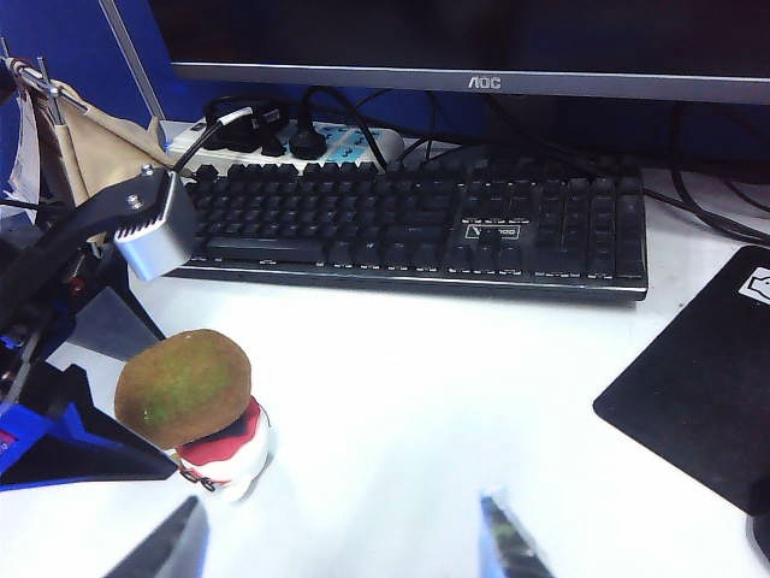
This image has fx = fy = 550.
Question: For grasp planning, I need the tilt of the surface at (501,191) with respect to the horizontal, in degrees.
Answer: Around 7°

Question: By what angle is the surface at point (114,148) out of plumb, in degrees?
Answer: Around 5°

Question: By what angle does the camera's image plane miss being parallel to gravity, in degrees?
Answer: Around 42°

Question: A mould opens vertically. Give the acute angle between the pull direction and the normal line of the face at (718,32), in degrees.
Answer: Around 90°

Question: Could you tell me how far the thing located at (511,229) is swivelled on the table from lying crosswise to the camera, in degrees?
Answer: Around 16°

